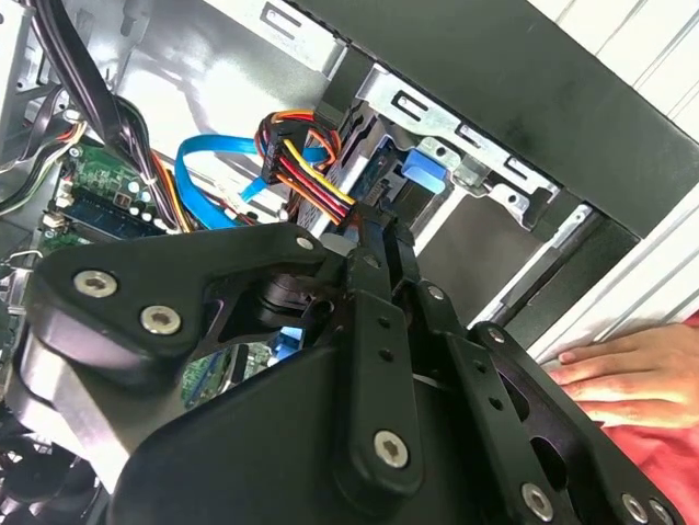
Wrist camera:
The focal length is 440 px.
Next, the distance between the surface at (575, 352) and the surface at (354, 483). 435 millimeters
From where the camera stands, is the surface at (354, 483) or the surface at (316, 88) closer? the surface at (354, 483)
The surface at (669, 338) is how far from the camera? 412 millimeters
